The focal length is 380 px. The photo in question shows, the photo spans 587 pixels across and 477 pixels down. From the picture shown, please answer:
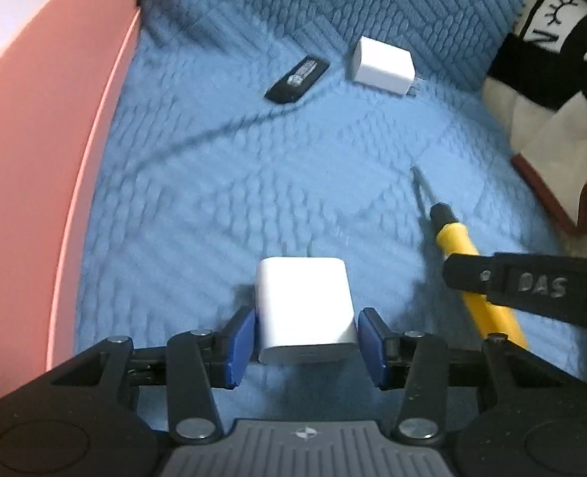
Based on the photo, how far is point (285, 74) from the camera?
0.308 m

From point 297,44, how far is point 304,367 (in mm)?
297

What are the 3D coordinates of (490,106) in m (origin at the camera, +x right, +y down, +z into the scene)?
(0.222, -0.149, 0.372)

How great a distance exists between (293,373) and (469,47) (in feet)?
1.210

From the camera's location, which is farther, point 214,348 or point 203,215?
point 203,215

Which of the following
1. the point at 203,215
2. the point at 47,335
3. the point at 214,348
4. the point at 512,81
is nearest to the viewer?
the point at 214,348

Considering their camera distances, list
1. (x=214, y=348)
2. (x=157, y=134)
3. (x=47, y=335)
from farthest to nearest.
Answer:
(x=157, y=134) > (x=47, y=335) > (x=214, y=348)

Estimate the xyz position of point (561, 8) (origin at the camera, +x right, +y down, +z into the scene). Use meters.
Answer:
(0.285, -0.247, 0.277)

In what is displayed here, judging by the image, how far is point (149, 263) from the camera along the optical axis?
0.194 m

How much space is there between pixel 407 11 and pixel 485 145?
0.154 m

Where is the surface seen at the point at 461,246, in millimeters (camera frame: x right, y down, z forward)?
(99, 5, 211)

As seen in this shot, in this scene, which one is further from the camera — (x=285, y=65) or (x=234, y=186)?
(x=285, y=65)

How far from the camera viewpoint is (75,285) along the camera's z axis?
6.69 inches

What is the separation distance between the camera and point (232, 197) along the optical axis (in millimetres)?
230

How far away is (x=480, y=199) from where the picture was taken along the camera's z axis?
28.2 centimetres

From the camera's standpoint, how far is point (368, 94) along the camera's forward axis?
1.080 ft

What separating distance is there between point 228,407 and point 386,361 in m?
0.089

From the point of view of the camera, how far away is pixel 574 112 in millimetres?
260

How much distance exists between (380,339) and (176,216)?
14.5 centimetres

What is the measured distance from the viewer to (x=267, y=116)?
27.8 cm

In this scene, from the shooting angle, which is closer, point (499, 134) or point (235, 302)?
point (235, 302)

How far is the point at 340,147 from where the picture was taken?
27.9 cm

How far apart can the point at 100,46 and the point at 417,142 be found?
25.4cm
